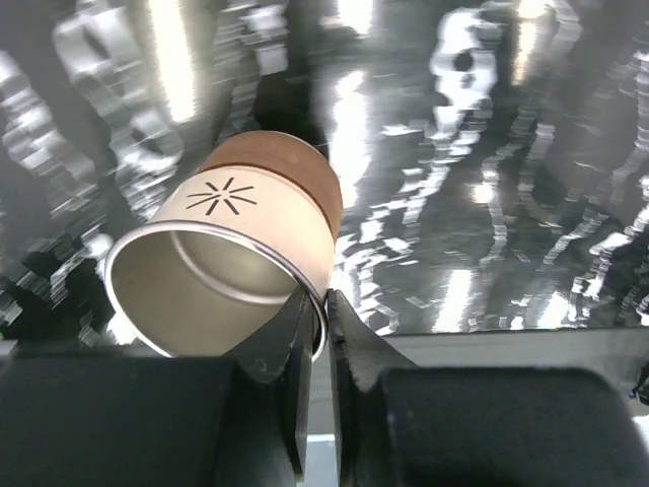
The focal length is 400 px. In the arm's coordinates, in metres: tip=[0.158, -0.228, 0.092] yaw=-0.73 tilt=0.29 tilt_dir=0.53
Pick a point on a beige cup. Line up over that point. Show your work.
Beige cup: at (246, 230)
Going straight down, the gripper lands at: (320, 298)
Gap right in the image ≈ -0.023 m
Gap up in the image ≈ 0.038 m
Image right, in the arm's axes = (cos(yaw), sin(yaw)) = (cos(-0.73), sin(-0.73)) = (0.745, -0.667)
Image up, in the arm's axes = (-sin(yaw), cos(yaw)) = (0.667, 0.745)
Move = gap right * image right + gap up * image up = -0.023 * (0.745, -0.667) + 0.038 * (0.667, 0.745) = (0.008, 0.044) m
Goal = tip + move = (0.158, -0.228) + (0.008, 0.044) = (0.166, -0.184) m
Distance to move = sqrt(0.008^2 + 0.044^2) = 0.045 m
Already lined up (within 0.02 m)? 0.045 >= 0.02, so no
